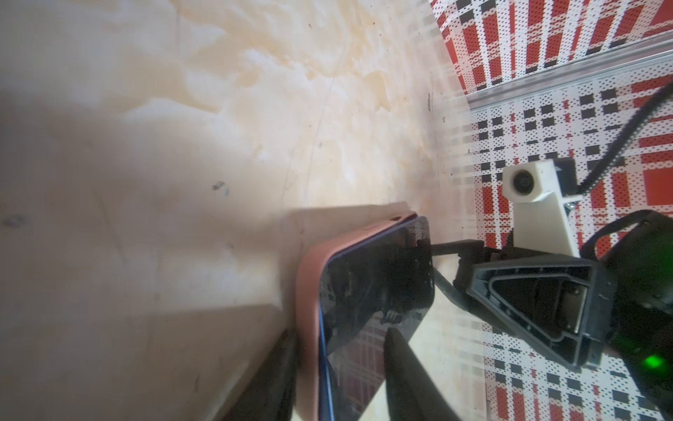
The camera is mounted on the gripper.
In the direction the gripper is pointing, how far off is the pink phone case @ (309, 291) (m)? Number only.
0.007
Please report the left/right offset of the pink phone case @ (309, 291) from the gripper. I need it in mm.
12 left
